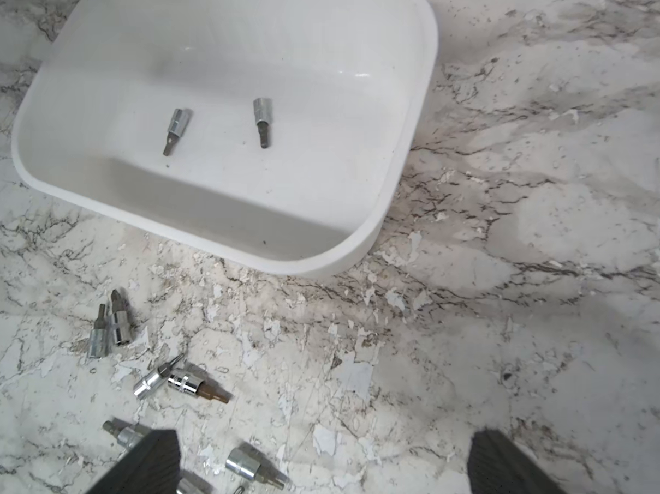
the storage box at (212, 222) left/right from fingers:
0.07 m to the left
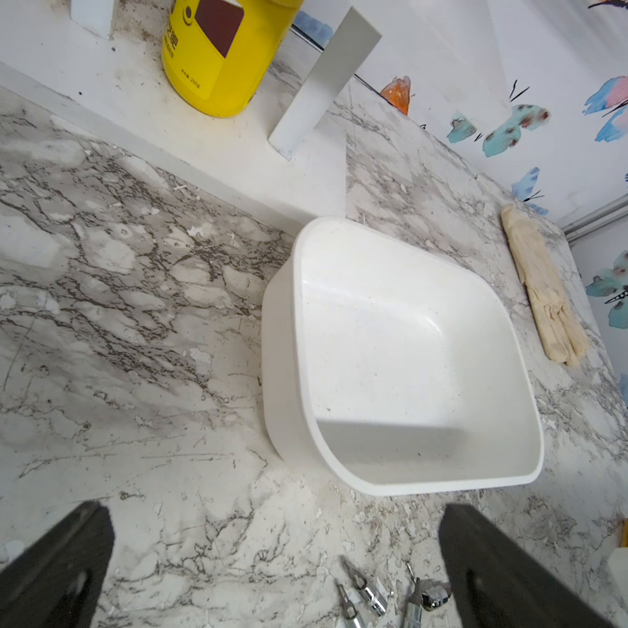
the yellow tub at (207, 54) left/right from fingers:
0.04 m to the left
